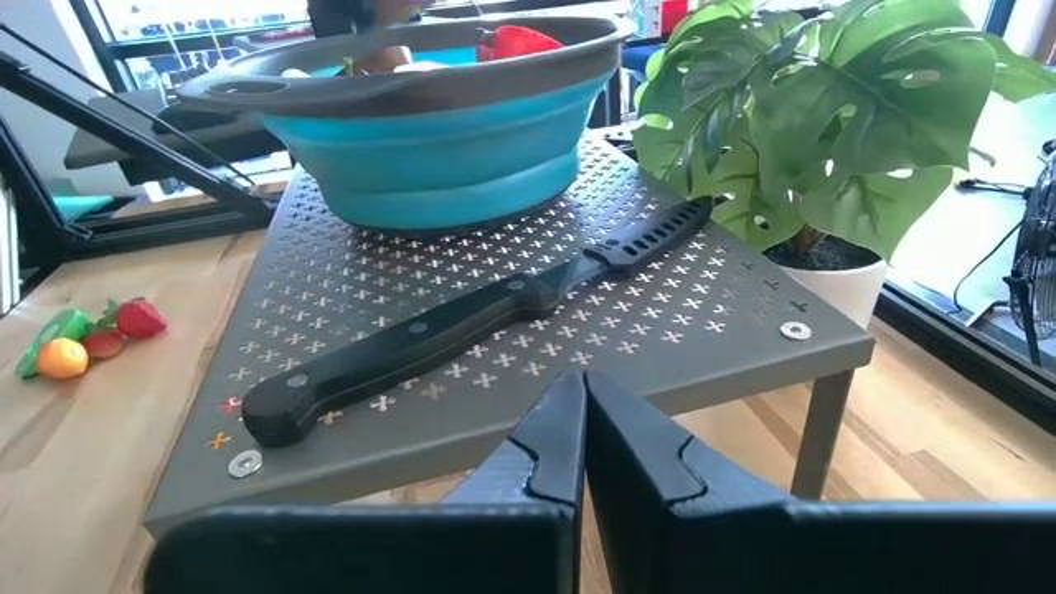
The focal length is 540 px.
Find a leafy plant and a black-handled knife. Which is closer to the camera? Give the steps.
Leafy plant: at (812, 114), depth ~ 23.1 cm
Black-handled knife: at (413, 347), depth ~ 16.9 cm
Compare the depths: 16.9 < 23.1
Closer to the camera: black-handled knife
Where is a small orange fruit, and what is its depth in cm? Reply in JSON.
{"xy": [63, 355], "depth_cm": 40.8}
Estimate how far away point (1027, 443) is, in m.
0.294
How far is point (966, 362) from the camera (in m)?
0.340
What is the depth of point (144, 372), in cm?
41.9
